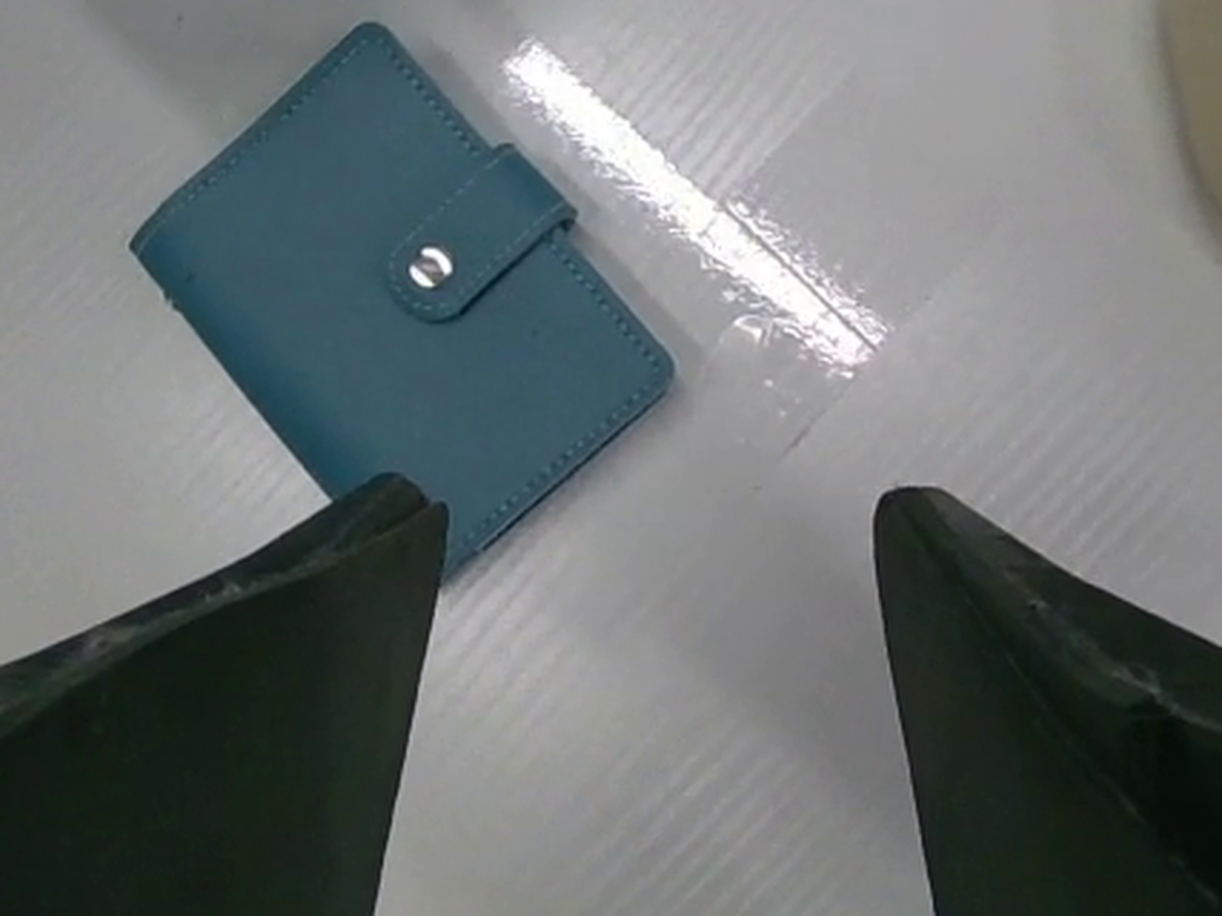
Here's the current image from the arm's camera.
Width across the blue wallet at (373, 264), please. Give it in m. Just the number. 0.103
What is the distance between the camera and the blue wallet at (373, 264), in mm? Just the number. 244
